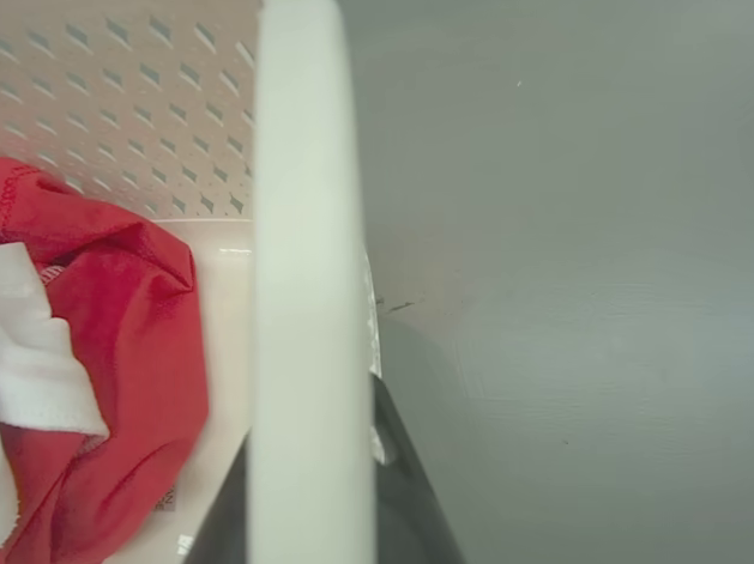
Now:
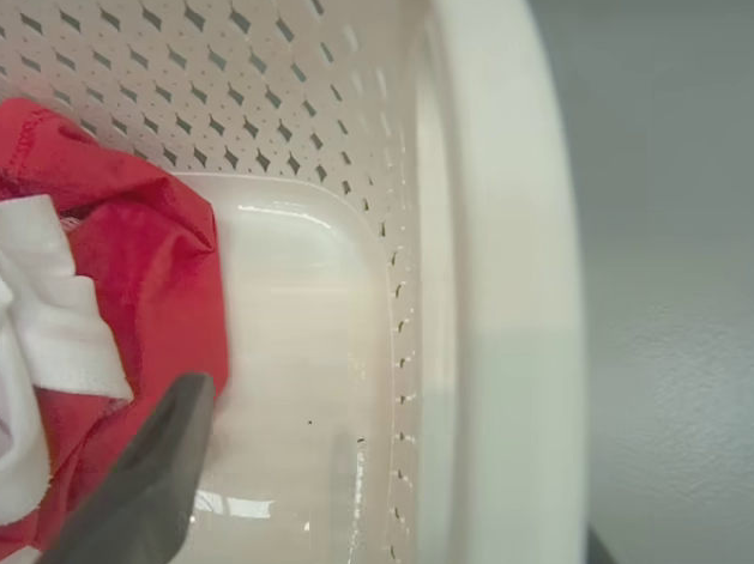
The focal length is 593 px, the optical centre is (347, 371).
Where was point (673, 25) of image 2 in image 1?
out of view
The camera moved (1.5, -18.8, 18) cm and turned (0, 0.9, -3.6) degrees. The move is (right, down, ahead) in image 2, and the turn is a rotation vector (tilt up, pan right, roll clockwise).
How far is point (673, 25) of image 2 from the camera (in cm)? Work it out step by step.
Same point in image 1: out of view, so can't triangulate
Estimated depth ≈ 19.5 cm
